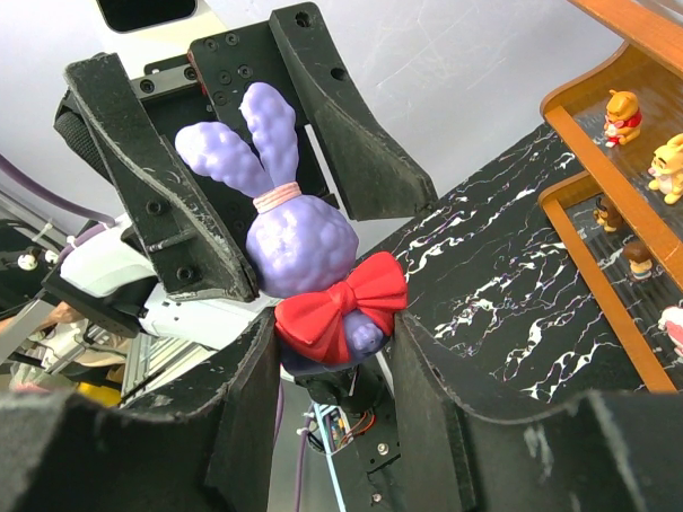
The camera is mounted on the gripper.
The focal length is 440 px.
more remote of the surface at x=53, y=333 and the small orange bear figurine located at x=622, y=117 - The surface at x=53, y=333
range to the yellow rabbit figurine located at x=673, y=165 - 13.3 inches
the red bow located at x=324, y=317 observed depth - 4.9 inches
the surface at x=9, y=38 camera range - 21.5 inches
estimated 3D distance, the surface at x=441, y=347 to the yellow rabbit figurine located at x=673, y=165 - 13.3 inches
nearer to lens (the surface at x=339, y=367 / the surface at x=216, y=114) - The surface at x=339, y=367
